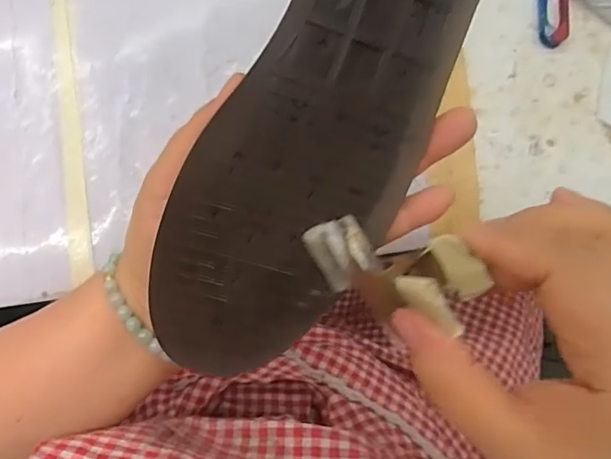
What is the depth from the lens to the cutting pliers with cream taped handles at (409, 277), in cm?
22.0
